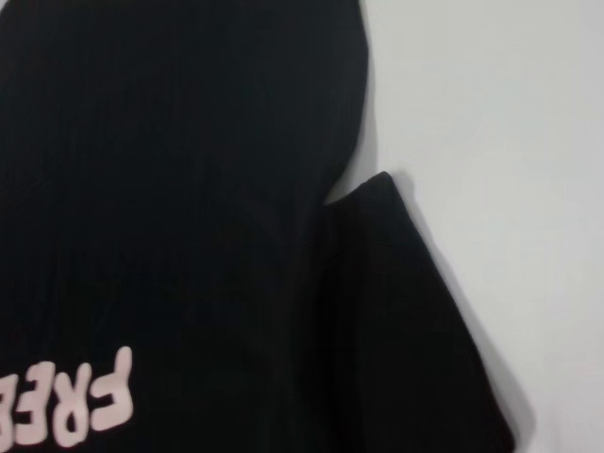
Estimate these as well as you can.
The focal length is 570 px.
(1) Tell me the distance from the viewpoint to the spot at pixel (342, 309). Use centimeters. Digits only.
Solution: 28.1
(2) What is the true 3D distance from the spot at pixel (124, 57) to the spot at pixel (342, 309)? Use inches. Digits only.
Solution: 12.9
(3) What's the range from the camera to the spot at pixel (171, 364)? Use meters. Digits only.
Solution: 0.335
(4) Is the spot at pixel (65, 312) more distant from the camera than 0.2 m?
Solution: Yep.
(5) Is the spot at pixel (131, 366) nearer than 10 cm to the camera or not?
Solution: Nope.
